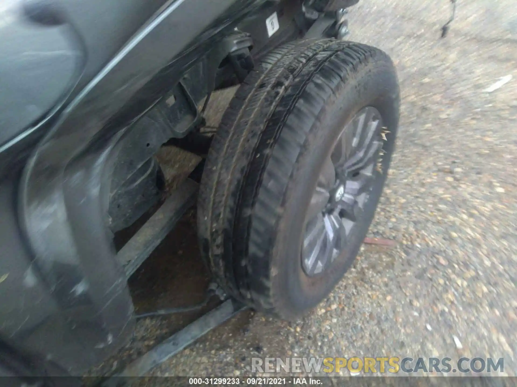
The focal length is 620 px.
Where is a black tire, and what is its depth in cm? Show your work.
Location: (287, 169)
Endpoints: (239, 299), (334, 41)
Span in the image = √((334 - 239)² + (299 - 41)²) = 275 px
Real span ≈ 77.0 cm
Depth = focal length · real span / span in the image = 620 · 77.0 / 275 = 173.6 cm
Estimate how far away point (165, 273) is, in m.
2.309
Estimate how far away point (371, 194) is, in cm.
224.3
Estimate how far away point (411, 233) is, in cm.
232.3
